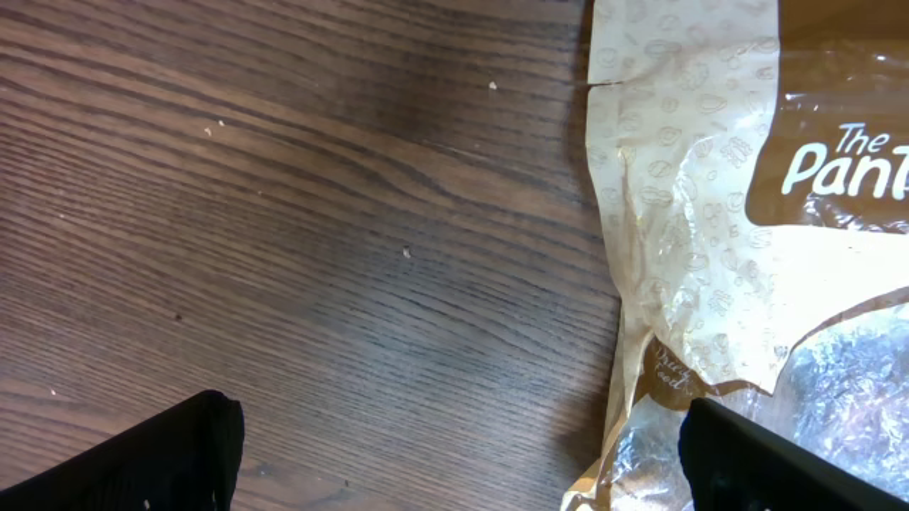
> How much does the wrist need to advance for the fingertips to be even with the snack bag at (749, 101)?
That'd be 0.045 metres.
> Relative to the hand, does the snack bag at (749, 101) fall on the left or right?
right
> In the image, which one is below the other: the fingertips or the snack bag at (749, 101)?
The fingertips appear below the snack bag at (749, 101) in the image.
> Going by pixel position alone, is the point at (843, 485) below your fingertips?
Yes.
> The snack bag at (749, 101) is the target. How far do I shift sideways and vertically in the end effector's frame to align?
Shift 0.072 metres to the right and 0.057 metres up.
